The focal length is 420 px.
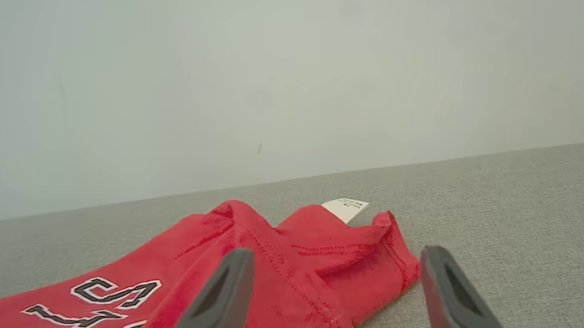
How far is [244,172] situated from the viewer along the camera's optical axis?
695 mm

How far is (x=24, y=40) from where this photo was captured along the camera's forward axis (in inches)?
26.96

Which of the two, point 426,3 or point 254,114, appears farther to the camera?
point 254,114

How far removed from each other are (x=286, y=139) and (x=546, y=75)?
15.29 inches

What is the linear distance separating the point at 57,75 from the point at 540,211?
2.215 feet

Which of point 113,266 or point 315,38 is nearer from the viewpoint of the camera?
point 113,266

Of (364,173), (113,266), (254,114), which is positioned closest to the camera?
(113,266)

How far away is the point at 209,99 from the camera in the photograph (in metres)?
0.669

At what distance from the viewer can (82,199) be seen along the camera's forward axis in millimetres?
751

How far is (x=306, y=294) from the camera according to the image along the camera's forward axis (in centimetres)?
22.0

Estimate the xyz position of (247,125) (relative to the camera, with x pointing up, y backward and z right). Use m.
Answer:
(0.056, -0.671, -0.064)

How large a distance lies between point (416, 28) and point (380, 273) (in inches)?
17.29

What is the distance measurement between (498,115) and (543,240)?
37.0 centimetres

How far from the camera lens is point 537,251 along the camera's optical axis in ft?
0.893

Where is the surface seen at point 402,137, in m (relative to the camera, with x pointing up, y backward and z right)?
(0.042, -0.639, 0.167)

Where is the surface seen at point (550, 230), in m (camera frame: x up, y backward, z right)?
(-0.047, -0.294, 0.196)

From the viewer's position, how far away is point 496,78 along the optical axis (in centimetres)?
59.6

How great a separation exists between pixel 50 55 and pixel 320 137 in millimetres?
400

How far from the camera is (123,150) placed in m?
0.713

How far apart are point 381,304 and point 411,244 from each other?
8.0 cm

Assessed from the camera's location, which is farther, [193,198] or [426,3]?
[426,3]

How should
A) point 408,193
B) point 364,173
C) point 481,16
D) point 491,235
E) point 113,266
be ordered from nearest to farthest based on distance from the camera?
point 491,235, point 113,266, point 408,193, point 364,173, point 481,16

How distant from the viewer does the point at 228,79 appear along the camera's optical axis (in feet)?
2.149
